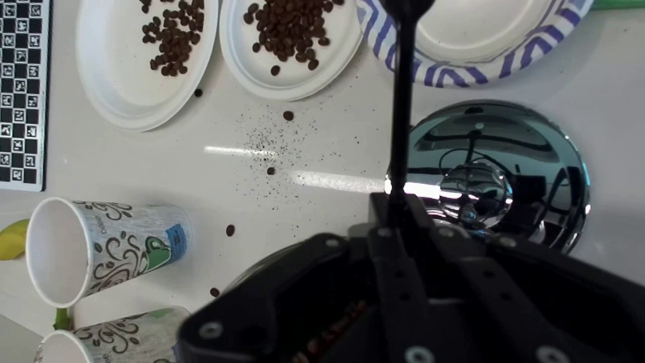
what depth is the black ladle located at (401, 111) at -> About 14.3cm
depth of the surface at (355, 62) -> About 30.0cm
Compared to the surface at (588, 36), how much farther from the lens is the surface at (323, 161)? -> About 8.1cm
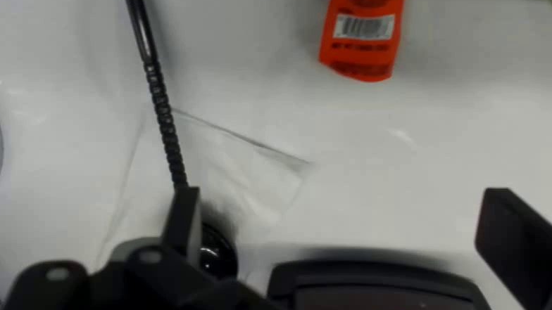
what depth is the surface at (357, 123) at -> About 23.9cm
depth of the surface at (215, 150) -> About 24.9cm
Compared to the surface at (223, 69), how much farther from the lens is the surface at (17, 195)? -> About 4.4cm
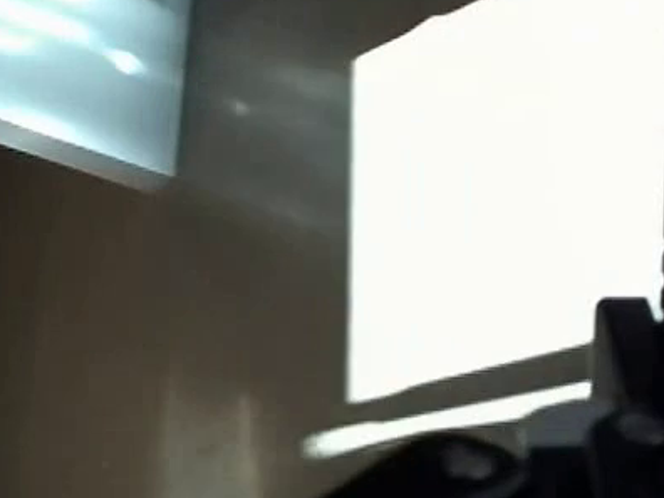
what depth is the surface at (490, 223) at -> About 218.3cm
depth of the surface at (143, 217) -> About 356.8cm
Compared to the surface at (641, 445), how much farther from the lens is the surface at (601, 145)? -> About 187.9cm
